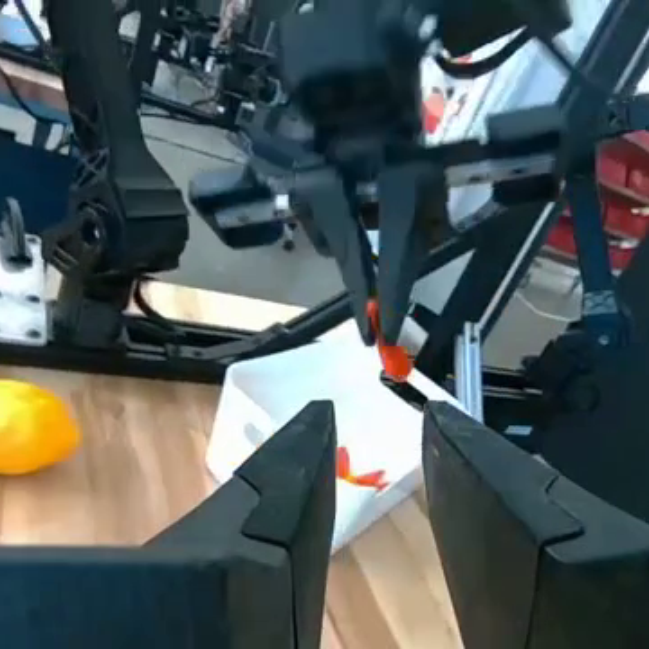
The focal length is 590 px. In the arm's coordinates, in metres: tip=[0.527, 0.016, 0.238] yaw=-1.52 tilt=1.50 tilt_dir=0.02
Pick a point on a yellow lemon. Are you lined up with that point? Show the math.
Yellow lemon: at (6, 422)
Spot straight below the gripper: below the image
Error right in the image ≈ -0.148 m
Error up in the image ≈ 0.202 m
Image right, in the arm's axes = (cos(yaw), sin(yaw)) = (cos(-1.52), sin(-1.52)) = (0.051, -0.999)
Image up, in the arm's axes = (-sin(yaw), cos(yaw)) = (0.999, 0.051)
Move = error right × image right + error up × image up = -0.148 × (0.051, -0.999) + 0.202 × (0.999, 0.051) = (0.194, 0.158) m
Target = tip + move = (0.527, 0.016) + (0.194, 0.158) = (0.721, 0.174) m
Length of the move = √(0.194² + 0.158²) = 0.250 m
Lined up (within 0.02 m)? 0.250 ≥ 0.02, so no
